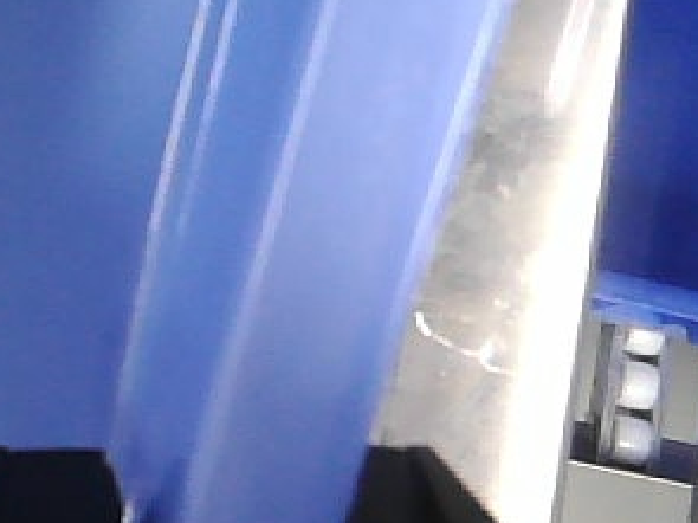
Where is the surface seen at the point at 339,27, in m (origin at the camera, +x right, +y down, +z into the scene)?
(-0.001, -0.016, 0.082)

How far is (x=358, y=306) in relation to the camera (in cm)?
8.7

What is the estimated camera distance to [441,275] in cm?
22.3

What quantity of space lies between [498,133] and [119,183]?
0.078 metres

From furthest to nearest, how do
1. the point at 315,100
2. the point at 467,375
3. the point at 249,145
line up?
the point at 467,375 > the point at 249,145 > the point at 315,100

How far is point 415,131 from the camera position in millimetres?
83

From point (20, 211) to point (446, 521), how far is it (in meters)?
0.112

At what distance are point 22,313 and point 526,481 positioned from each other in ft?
0.319

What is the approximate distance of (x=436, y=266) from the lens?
222mm

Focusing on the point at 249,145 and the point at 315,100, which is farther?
the point at 249,145

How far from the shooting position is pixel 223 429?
0.293 feet

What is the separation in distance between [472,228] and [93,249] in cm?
7.4

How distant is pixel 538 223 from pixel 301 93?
0.489 ft

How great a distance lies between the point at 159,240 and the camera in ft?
0.617

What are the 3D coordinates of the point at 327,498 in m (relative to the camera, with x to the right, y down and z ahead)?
(-0.002, 0.018, 0.093)

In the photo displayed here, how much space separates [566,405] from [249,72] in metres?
0.095

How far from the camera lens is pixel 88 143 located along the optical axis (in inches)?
7.42

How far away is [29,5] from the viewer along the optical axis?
0.616 ft

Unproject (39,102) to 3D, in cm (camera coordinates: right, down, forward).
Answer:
(-5.1, -2.6, 18.7)

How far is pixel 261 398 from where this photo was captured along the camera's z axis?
0.088 m

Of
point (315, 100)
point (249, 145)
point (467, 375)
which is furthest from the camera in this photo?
point (467, 375)
